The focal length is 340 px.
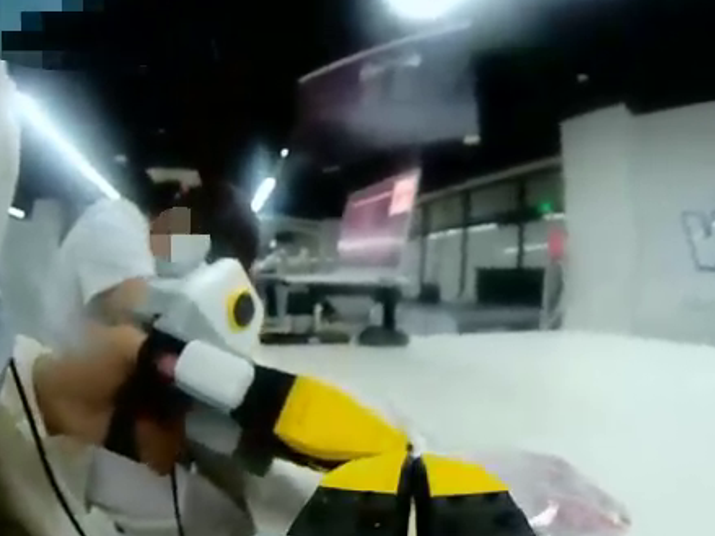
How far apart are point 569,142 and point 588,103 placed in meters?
0.46

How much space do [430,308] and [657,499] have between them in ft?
8.12

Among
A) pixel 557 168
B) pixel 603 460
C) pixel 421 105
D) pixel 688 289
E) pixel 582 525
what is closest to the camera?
pixel 582 525

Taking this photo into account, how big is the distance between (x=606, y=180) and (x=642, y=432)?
2.93m

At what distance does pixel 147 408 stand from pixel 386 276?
590mm

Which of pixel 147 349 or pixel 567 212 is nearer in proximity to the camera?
pixel 147 349

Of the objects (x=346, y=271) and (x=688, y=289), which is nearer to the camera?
(x=346, y=271)

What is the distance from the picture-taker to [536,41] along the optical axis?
2.00 metres

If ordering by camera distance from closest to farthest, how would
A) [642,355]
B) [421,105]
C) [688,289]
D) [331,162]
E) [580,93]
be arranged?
[642,355] → [421,105] → [331,162] → [688,289] → [580,93]

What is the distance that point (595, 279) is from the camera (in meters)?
2.33

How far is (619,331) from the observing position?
2.07 m

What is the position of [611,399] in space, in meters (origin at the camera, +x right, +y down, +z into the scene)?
(0.296, 0.152, 0.304)

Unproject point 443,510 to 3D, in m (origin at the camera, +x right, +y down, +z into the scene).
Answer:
(0.020, 0.060, 0.068)

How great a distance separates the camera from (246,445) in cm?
13.6

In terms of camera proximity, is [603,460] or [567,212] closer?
[603,460]

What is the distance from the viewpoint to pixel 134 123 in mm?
3223

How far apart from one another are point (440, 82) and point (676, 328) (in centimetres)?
252.5

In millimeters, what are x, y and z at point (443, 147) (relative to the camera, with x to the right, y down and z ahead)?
(182, -268, 710)

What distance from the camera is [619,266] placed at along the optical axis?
214.5 cm

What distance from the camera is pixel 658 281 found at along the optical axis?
75.41 inches

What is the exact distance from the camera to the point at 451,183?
15.963 feet

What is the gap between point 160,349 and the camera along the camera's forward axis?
147mm

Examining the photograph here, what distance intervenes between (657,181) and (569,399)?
2872mm
